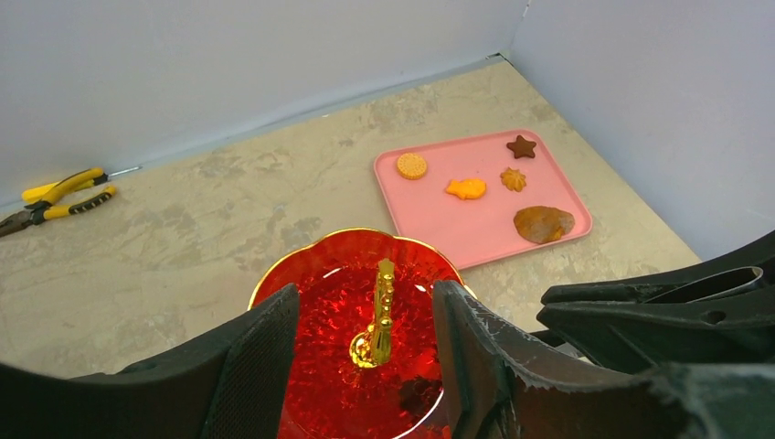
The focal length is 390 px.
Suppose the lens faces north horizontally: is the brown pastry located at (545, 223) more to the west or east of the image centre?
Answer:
East.
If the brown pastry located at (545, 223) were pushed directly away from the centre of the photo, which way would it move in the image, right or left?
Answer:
Right.
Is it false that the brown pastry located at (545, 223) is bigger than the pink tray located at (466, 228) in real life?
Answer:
Yes.
